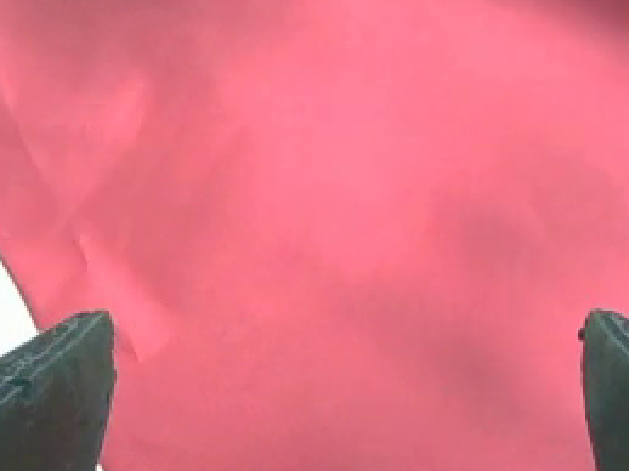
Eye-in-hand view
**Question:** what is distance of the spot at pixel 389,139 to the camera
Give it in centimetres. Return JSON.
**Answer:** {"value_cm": 32.1}

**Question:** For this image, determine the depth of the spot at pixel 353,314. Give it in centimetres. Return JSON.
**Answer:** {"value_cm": 31.8}

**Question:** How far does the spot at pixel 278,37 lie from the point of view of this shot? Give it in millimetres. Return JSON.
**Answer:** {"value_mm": 338}

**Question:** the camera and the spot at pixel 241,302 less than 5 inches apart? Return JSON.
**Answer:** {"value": false}

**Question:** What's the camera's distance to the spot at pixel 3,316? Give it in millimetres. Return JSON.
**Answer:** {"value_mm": 363}

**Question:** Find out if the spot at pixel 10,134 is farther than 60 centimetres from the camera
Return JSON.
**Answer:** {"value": false}

